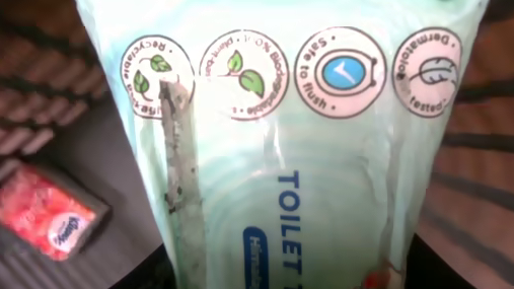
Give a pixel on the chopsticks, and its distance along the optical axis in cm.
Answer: Chopsticks not visible.
Where in the image can you see the red packet?
Answer: (x=46, y=218)
